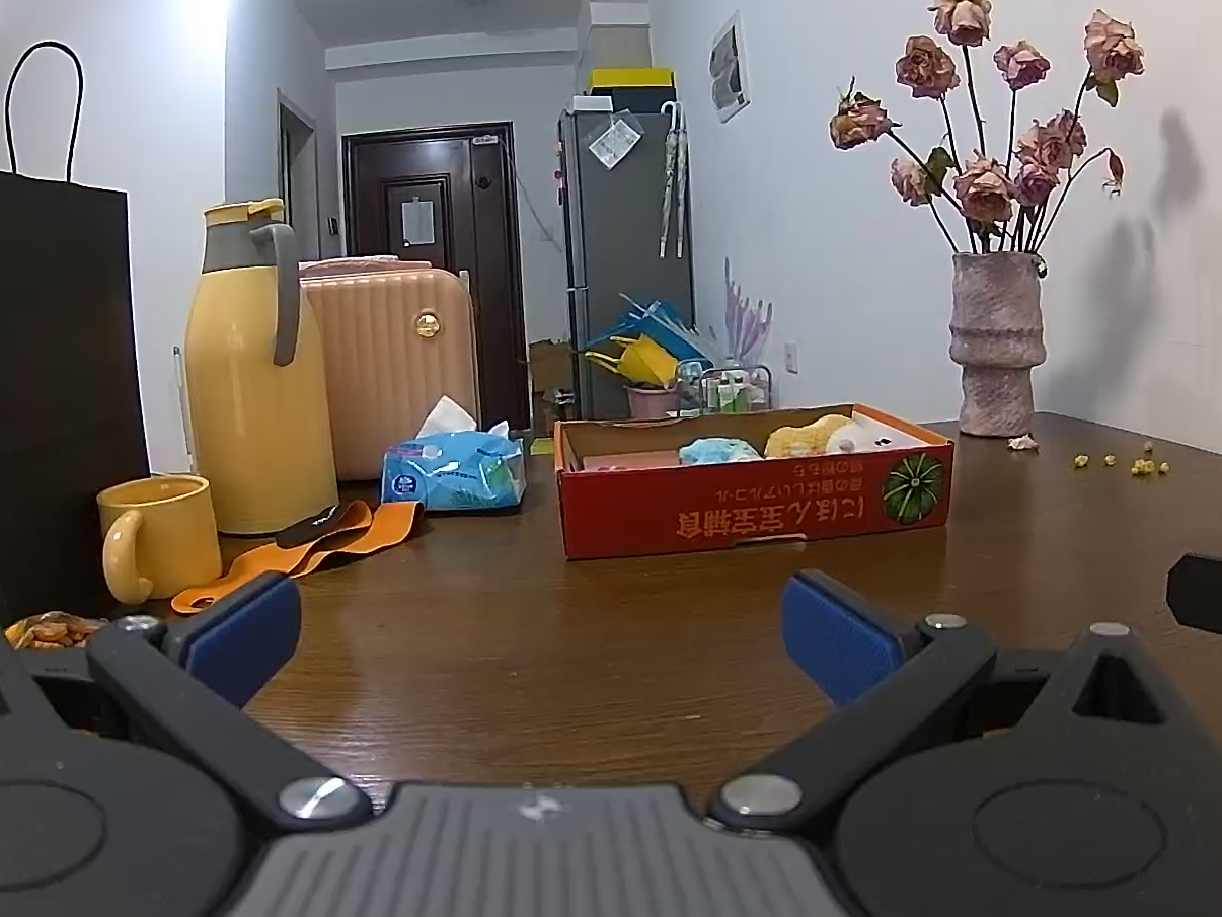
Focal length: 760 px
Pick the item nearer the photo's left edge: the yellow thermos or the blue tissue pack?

The yellow thermos.

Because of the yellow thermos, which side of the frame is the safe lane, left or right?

Right.

